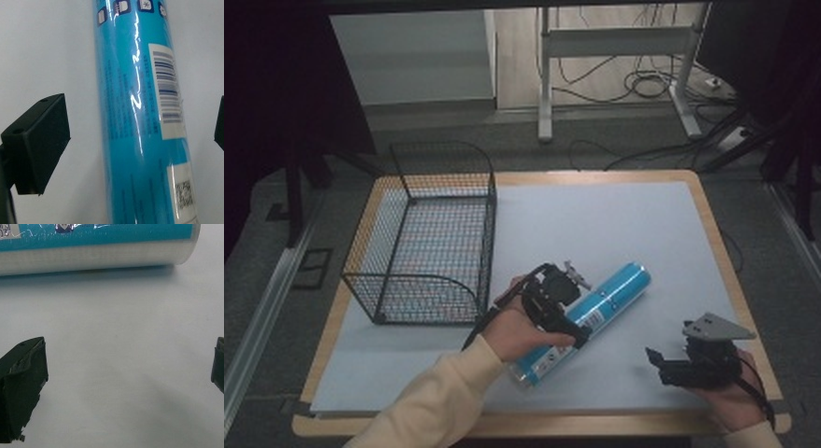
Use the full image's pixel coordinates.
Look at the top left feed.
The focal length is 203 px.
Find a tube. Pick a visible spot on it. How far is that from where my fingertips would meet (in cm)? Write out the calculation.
Where the fingertips would meet: pixel (146, 115), depth: about 11.2 cm
Tube: pixel (136, 93), depth: about 12.1 cm
Forward = object depth - fingertip depth = 12.1 - 11.2 = 0.9 cm
Right of the fingertips: about -0.5 cm
Down from the fingertips: about -1.3 cm
Total distance = sqrt(forward^2 + right^2 + down^2) = sqrt(0.9^2 + (-0.5)^2 + (-1.3)^2) = 1.7 cm
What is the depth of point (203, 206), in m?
0.165
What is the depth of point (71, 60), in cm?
18.5
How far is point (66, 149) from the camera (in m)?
0.169
